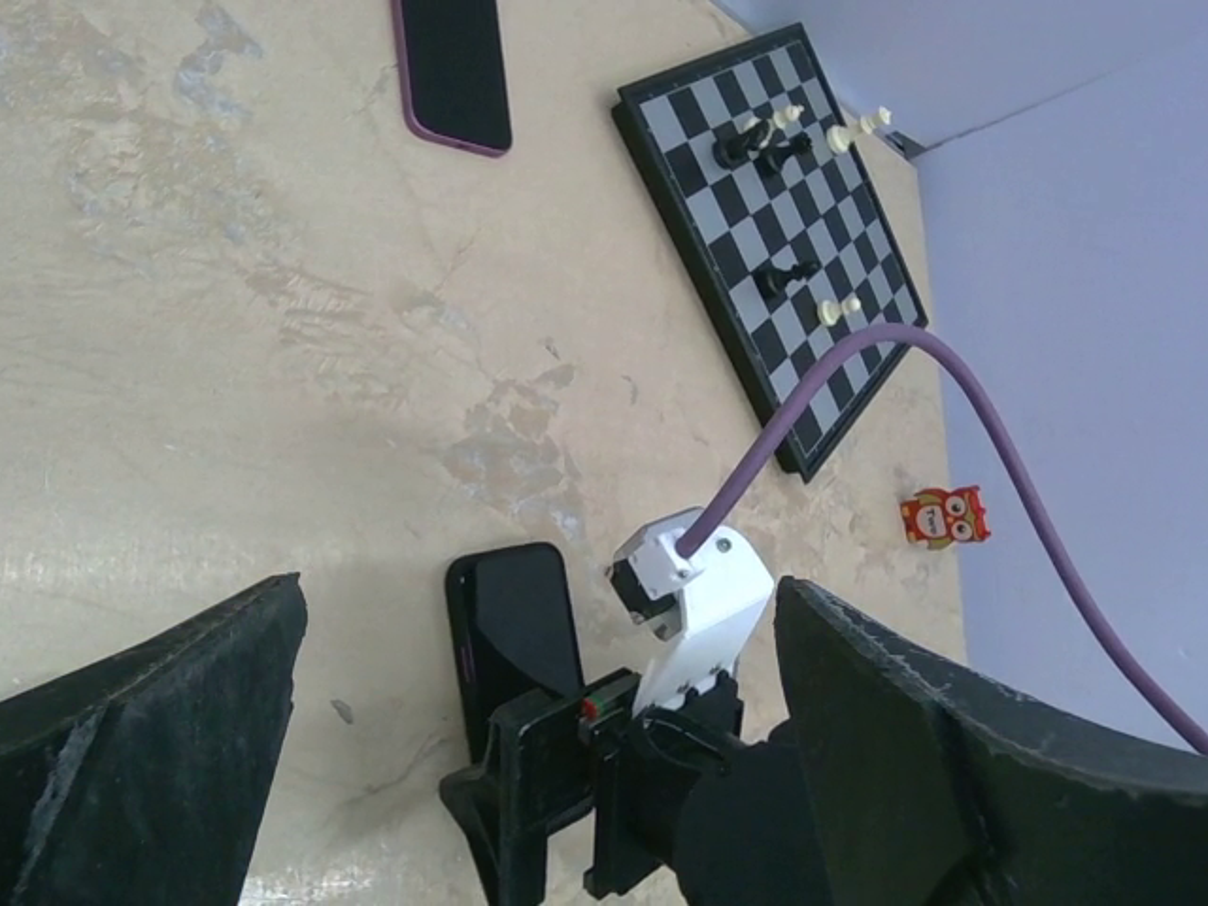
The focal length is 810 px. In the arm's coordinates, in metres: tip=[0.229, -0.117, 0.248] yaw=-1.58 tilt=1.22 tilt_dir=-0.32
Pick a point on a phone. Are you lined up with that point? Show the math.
Phone: at (450, 51)
Spot straight below the gripper: (163, 635)
Offset right in the image: about 0.105 m
Offset up in the image: about 0.332 m
Image right, in the arm's axes = (cos(yaw), sin(yaw)) = (cos(-1.58), sin(-1.58)) = (-0.009, -1.000)
Image up, in the arm's axes = (-sin(yaw), cos(yaw)) = (1.000, -0.009)
Move = offset right * image right + offset up * image up = 0.105 * (-0.009, -1.000) + 0.332 * (1.000, -0.009) = (0.331, -0.108) m
Target = tip + move = (0.229, -0.117) + (0.331, -0.108) = (0.560, -0.225) m
Distance to move = sqrt(0.331^2 + (-0.108)^2) = 0.348 m
Lined up (within 0.02 m)? 0.348 >= 0.02, so no
